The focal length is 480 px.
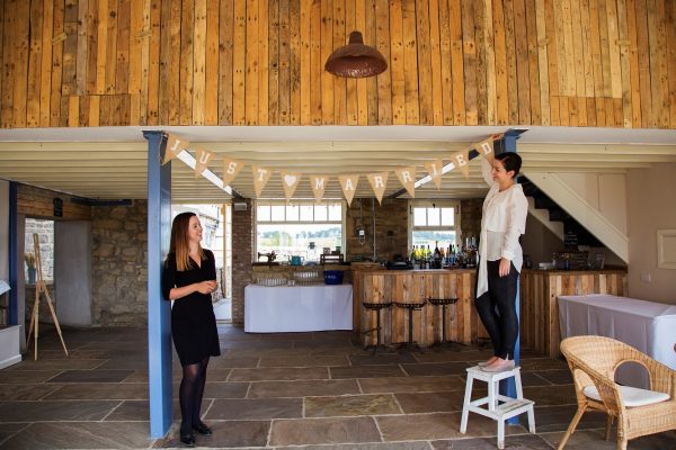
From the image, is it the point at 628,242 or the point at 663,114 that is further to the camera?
the point at 628,242

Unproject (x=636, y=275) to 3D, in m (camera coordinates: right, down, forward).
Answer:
(3.92, 0.66, 6.38)

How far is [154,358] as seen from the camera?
4004 mm

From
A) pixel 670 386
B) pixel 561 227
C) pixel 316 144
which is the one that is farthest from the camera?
pixel 561 227

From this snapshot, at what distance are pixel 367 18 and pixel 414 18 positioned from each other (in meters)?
0.40

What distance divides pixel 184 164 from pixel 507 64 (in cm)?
404

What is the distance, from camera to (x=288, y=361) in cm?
639

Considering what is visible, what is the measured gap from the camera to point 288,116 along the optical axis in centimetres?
399

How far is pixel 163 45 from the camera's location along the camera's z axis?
4008 millimetres

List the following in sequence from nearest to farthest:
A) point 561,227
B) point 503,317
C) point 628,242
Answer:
point 503,317 < point 628,242 < point 561,227

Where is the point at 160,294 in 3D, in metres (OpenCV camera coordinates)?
(-1.47, 0.57, 4.01)

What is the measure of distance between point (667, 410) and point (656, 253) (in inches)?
143

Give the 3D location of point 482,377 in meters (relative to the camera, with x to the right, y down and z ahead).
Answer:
(1.11, 1.18, 3.73)

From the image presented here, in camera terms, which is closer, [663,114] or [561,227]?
[663,114]

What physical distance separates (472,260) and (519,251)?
4390 mm

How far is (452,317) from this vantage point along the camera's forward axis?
23.9ft

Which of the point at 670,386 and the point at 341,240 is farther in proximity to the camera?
the point at 341,240

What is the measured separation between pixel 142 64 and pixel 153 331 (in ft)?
7.23

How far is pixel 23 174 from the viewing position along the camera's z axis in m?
6.73

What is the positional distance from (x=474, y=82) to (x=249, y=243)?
20.9 ft

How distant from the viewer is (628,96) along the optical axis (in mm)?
4230

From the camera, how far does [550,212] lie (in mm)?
7609

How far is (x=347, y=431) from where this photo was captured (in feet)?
13.2
